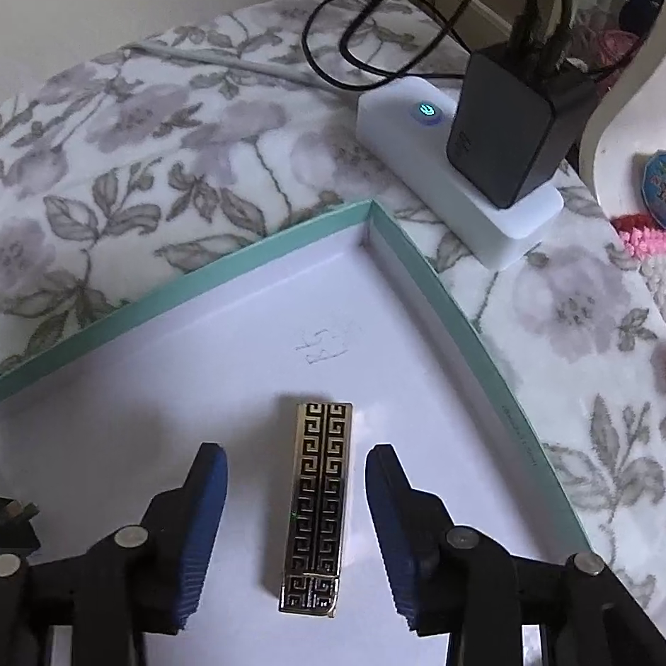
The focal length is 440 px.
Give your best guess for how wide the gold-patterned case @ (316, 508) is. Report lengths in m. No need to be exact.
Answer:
approximately 0.02 metres
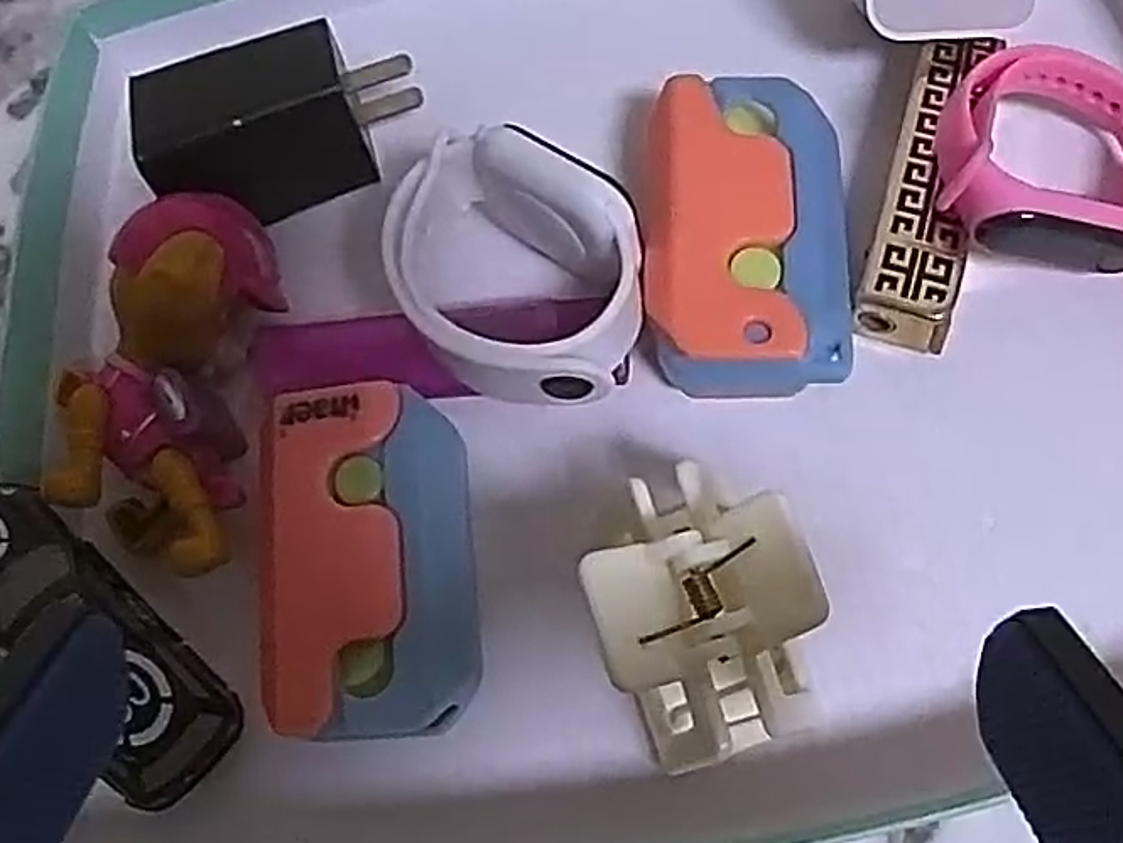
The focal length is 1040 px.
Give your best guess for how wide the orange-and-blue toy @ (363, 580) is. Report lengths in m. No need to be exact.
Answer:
approximately 0.04 metres
